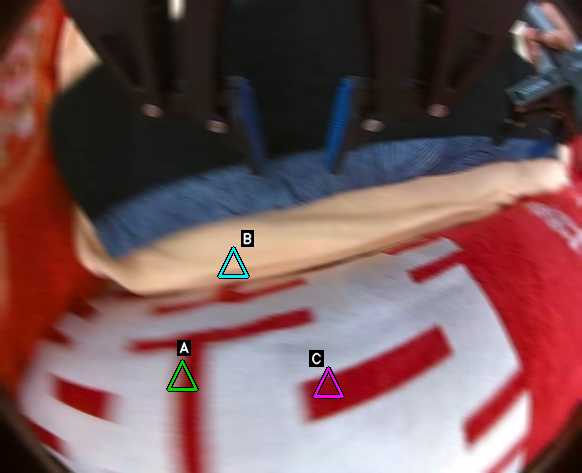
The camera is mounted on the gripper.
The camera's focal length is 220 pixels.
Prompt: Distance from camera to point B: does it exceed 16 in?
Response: nope

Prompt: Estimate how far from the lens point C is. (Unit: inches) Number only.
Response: 3.4

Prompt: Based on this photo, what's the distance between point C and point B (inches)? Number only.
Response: 4.2

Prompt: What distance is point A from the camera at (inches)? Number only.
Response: 3.5

